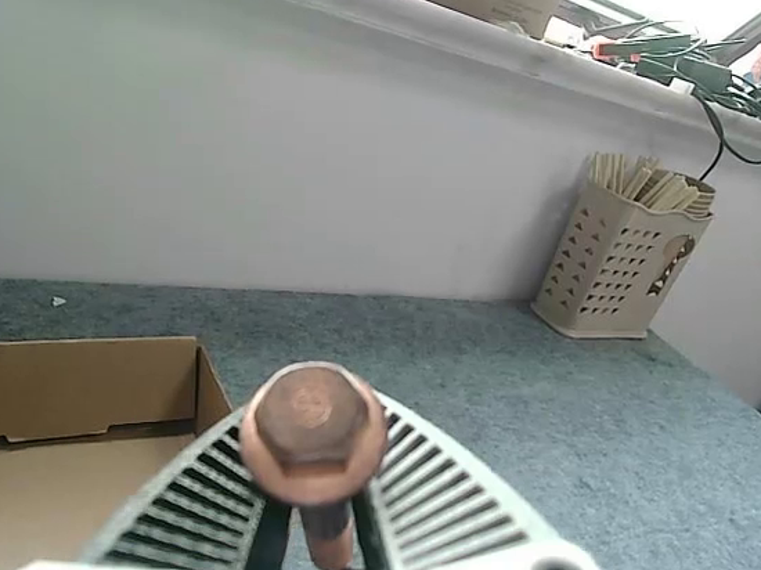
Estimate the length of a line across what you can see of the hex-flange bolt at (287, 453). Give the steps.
True span ~ 2.2 cm
Endpoints: (241, 439), (369, 479)
Span in the image = sqrt((369 - 241)**2 + (479 - 439)**2) = 134 px
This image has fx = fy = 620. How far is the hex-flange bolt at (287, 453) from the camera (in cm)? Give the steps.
Depth = focal length * true span / span in the image = 620 * 2.2 / 134 = 10.2 cm
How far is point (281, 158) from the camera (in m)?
0.506
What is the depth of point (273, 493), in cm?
9.7
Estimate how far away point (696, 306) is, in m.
0.865
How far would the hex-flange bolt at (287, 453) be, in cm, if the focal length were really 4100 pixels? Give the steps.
Depth = focal length * true span / span in the image = 4100 * 2.2 / 134 = 67.3 cm
